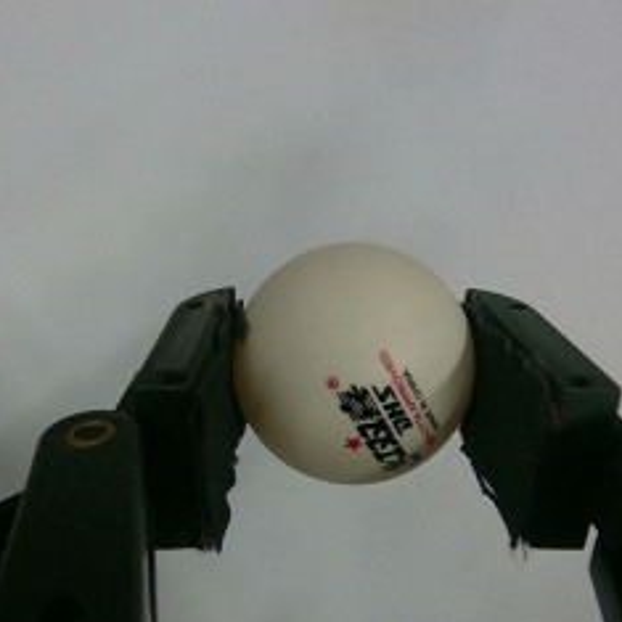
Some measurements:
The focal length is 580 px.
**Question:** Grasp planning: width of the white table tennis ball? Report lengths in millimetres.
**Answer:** 38

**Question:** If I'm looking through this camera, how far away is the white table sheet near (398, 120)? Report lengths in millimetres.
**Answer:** 259

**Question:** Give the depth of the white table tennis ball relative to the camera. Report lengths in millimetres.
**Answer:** 86

